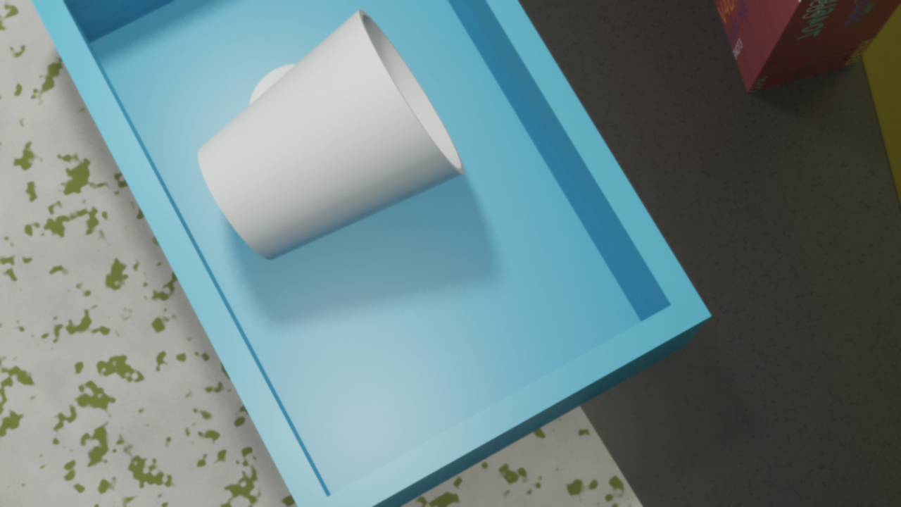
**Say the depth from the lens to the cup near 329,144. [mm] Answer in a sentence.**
Relative to the camera, the cup near 329,144 sits at a depth of 647 mm.

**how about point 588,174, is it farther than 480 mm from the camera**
Yep.

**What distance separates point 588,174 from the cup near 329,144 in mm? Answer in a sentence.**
The straight-line distance between point 588,174 and the cup near 329,144 is 121 mm.

